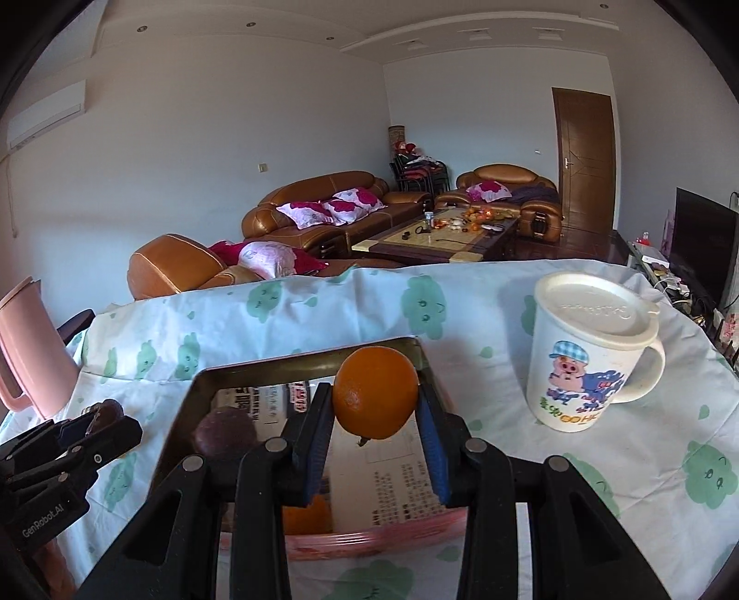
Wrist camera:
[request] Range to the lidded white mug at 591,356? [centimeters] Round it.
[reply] ~13 cm
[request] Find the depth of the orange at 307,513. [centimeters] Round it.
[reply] ~12 cm
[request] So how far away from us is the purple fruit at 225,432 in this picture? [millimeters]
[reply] ~162 mm
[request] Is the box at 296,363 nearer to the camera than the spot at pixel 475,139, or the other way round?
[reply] The box at 296,363
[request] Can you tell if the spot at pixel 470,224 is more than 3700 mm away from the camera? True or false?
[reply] False
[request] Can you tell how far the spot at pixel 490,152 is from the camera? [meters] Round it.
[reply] ~3.30 m
